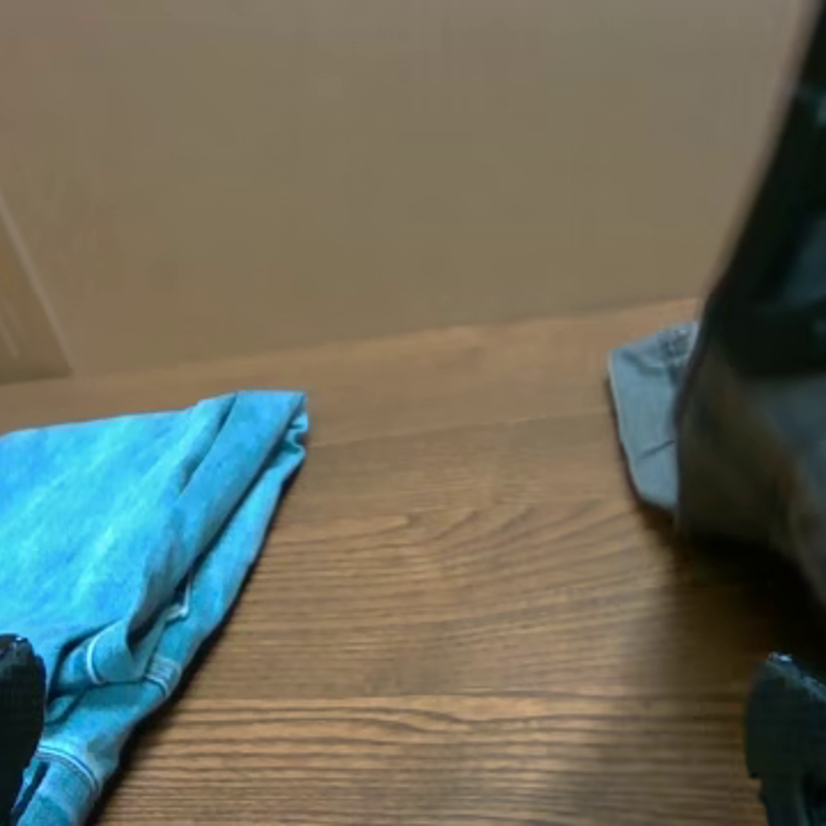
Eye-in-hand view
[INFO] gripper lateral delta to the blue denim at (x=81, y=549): left: 16 centimeters
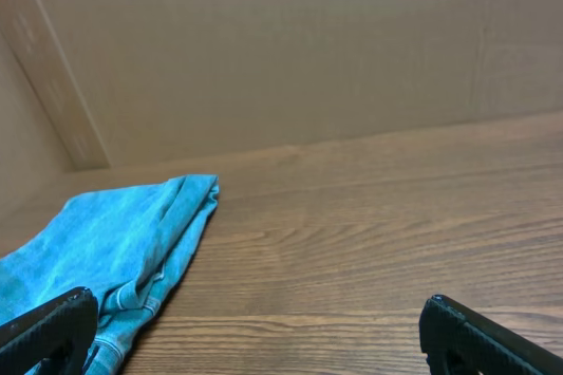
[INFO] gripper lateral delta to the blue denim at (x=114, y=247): left: 16 centimeters
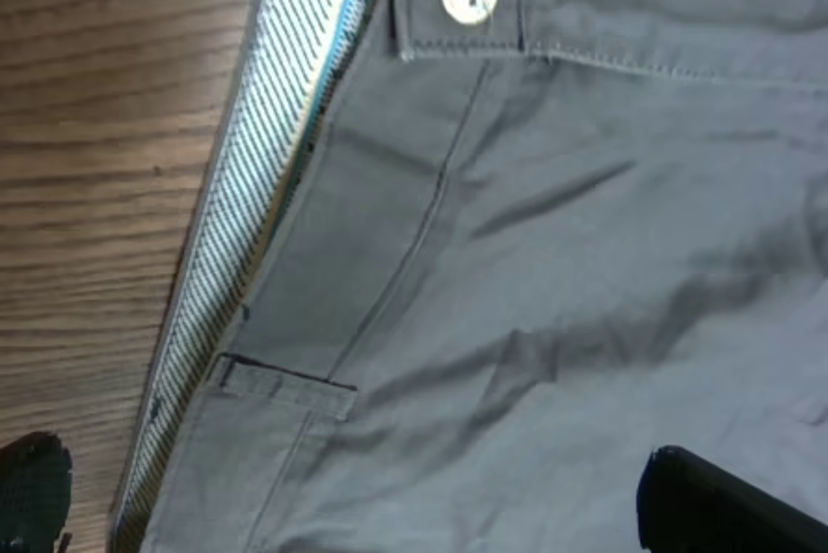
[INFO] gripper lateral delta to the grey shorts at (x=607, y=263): right: 8 centimeters
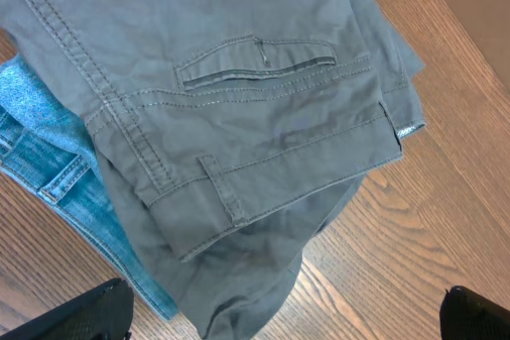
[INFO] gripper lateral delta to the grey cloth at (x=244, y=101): left: 3 centimeters
